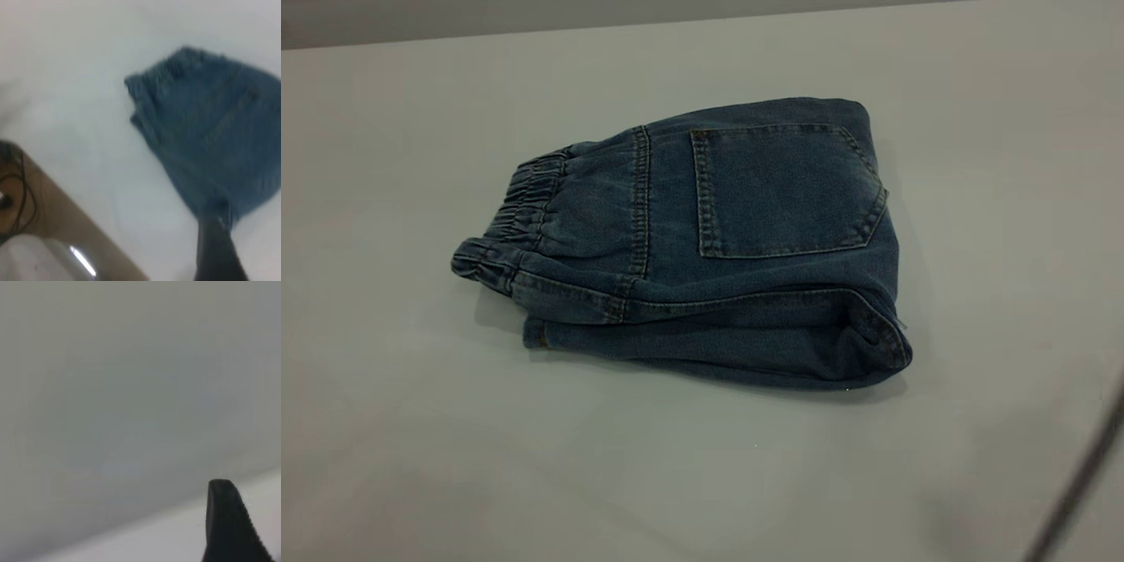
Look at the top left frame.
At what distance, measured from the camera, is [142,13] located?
2.098 ft

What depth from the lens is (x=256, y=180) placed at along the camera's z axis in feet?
1.65

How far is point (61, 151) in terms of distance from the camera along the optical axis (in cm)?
58.3

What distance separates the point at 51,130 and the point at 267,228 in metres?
0.37

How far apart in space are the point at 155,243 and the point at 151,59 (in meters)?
0.30

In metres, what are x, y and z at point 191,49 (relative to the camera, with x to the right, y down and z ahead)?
(0.084, -0.152, 0.598)

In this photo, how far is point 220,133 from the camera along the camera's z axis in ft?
1.75

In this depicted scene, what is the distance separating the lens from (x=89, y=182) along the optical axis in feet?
1.85

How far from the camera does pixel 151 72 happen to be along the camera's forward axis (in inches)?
23.17

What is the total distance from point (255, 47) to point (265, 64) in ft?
0.12

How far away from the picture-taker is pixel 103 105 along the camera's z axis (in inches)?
23.62

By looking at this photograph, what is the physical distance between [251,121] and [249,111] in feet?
0.05

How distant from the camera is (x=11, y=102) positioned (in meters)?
0.62

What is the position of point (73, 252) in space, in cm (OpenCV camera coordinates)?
(-10.2, 16.9, 53.8)

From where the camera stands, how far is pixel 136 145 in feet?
1.87

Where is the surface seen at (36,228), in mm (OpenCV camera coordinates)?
(-162, 137, 556)

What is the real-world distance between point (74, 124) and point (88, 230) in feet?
0.57

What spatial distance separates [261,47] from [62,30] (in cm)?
34.5
